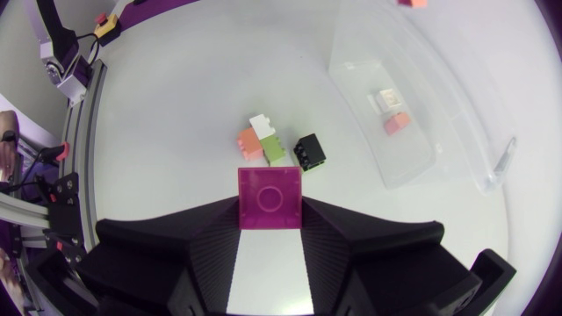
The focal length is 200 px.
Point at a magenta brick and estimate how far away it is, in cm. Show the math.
Location: (270, 199)
Endpoints: (239, 198), (301, 198)
Apparent size = 301 - 239 = 62 px
Actual size ~ 3.0 cm
Depth = focal length * actual size / apparent size = 200 * 3.0 / 62 = 9.7 cm
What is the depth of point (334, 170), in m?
0.26
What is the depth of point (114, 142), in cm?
26.4
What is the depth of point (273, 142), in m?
0.24
